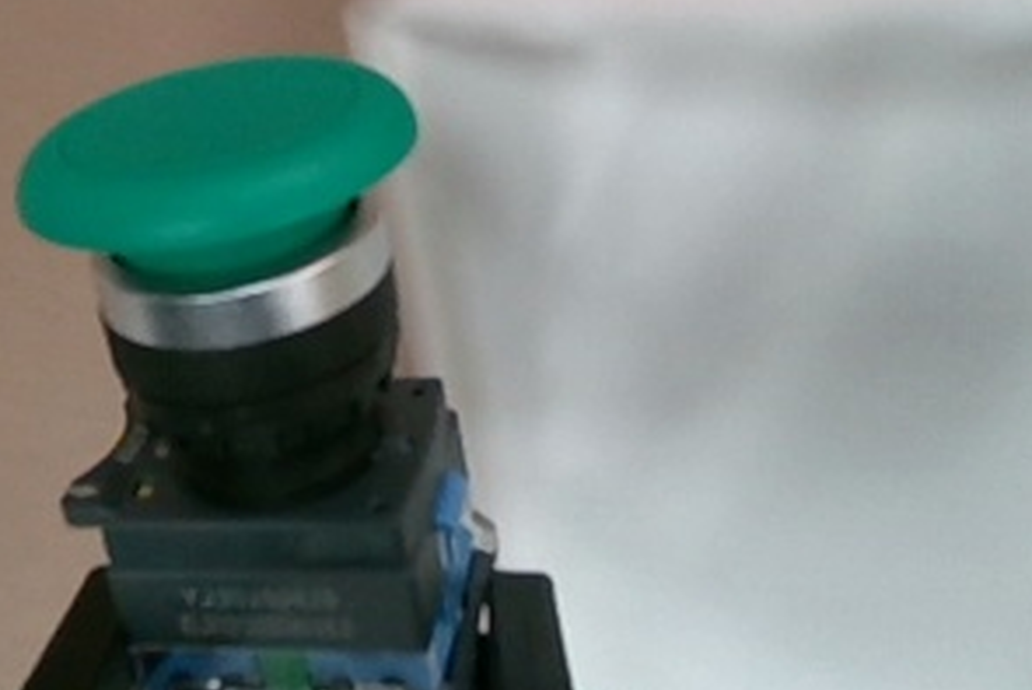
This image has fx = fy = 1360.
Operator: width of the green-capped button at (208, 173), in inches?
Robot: 1.5 in
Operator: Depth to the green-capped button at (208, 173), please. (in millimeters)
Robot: 126 mm
